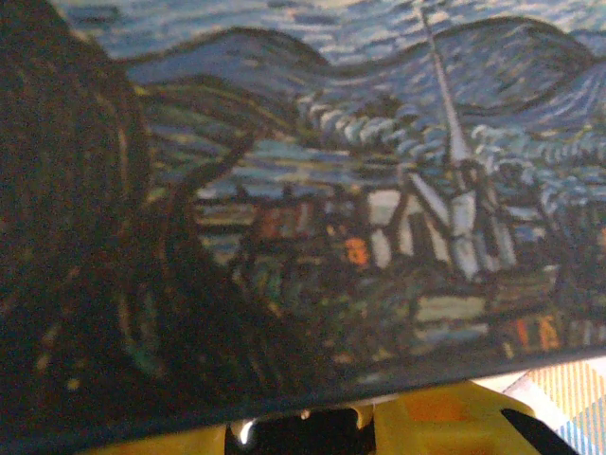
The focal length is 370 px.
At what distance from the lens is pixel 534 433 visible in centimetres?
5.7

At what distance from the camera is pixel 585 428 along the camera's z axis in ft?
1.957

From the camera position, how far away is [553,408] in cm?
63.1

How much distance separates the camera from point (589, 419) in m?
0.598

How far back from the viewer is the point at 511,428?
0.187 ft

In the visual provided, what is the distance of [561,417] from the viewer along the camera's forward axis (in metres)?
0.619

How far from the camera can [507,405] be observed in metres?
0.063
